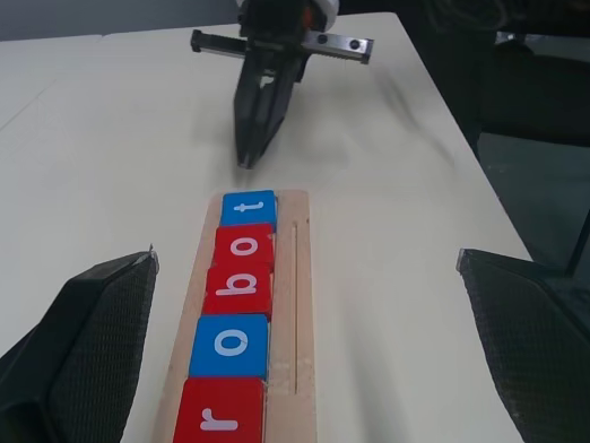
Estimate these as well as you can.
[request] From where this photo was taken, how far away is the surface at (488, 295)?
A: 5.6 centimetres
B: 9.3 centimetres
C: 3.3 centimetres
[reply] B
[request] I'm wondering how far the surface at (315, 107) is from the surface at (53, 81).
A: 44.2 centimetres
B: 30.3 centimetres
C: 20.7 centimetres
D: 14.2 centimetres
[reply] B
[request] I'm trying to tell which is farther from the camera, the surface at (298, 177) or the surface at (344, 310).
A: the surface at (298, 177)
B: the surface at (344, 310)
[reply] A
